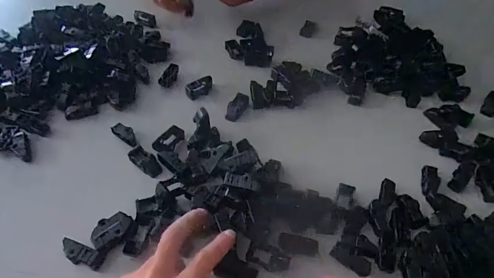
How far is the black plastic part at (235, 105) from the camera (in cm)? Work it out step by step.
Endpoints: (246, 95), (226, 119)
Physical size ≈ 5.1 cm
Apparent size = √((246 − 226)² + (119 − 95)²) = 31 px
Focal length ≈ 340 px
Depth = focal length × physical size / apparent size = 340 × 5.1 / 31 = 55.9 cm
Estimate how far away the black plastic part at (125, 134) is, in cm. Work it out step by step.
Endpoints: (111, 126), (136, 145)
Physical size ≈ 4.6 cm
Apparent size = √((136 − 111)² + (145 − 126)²) = 31 px
Depth = focal length × physical size / apparent size = 340 × 4.6 / 31 = 50.5 cm
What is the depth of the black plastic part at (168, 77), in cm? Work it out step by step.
Endpoints: (177, 64), (162, 87)
Physical size ≈ 4.6 cm
Apparent size = √((177 − 162)² + (87 − 64)²) = 27 px
Depth = focal length × physical size / apparent size = 340 × 4.6 / 27 = 57.9 cm
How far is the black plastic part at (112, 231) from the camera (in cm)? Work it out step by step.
Endpoints: (92, 243), (131, 217)
Physical size ≈ 5.5 cm
Apparent size = √((131 − 92)² + (243 − 217)²) = 47 px
Depth = focal length × physical size / apparent size = 340 × 5.5 / 47 = 39.8 cm
